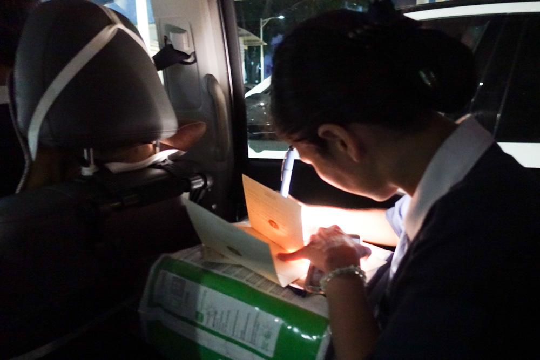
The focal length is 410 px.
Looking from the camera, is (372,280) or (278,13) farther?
(278,13)

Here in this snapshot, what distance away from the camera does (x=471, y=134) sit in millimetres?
645

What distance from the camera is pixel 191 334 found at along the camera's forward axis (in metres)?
0.88

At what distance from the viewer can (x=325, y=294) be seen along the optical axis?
0.75m

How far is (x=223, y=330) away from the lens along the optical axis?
822 millimetres

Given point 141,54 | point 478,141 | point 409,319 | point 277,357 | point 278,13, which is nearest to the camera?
point 409,319

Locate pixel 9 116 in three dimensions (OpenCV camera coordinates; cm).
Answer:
(-75, -18, 117)

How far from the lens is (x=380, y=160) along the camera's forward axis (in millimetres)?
698

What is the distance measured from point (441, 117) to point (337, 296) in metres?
0.36

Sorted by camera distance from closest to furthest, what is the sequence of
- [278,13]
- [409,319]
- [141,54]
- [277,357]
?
[409,319]
[277,357]
[141,54]
[278,13]

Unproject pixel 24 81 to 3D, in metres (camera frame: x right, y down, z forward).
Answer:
(-0.53, -0.21, 0.88)

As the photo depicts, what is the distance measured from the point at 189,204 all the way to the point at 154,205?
22cm

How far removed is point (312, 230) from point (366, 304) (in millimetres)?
342

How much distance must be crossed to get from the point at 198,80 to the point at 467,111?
34.7 inches

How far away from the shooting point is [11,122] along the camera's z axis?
3.83 ft

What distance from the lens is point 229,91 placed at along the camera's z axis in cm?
144

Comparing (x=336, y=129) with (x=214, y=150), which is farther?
(x=214, y=150)

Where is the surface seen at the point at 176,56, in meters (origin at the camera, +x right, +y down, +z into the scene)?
(-0.30, -0.40, 1.30)

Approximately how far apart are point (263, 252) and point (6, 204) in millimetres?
515

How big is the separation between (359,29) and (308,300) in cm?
49

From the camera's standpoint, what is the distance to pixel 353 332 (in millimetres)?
655

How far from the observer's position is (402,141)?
667 millimetres

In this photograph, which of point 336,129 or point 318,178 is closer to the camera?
point 336,129
